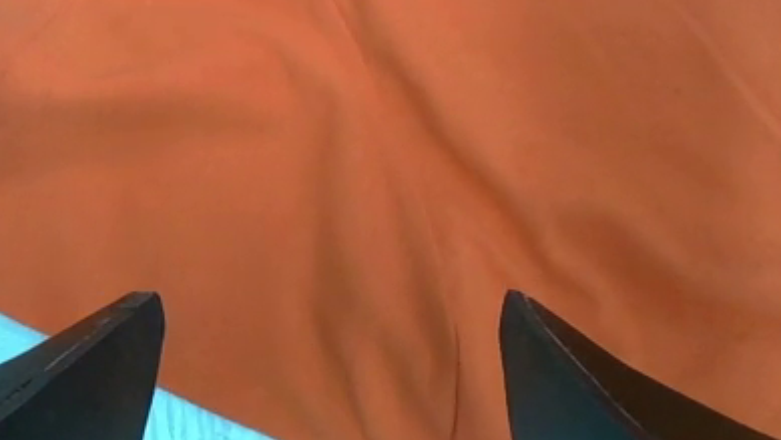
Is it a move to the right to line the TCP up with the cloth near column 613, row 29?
yes
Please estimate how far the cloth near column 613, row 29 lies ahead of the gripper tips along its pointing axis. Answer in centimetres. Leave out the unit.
12.7
